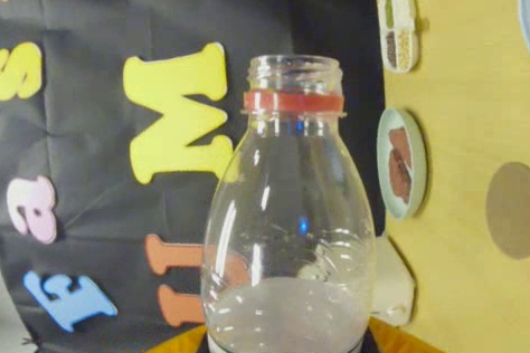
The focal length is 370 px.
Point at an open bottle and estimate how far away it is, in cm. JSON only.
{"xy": [289, 265], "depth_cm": 10.0}
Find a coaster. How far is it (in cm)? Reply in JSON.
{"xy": [517, 210], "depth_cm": 32.4}
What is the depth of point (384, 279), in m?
0.57
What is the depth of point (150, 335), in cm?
105.2
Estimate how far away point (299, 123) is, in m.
0.10
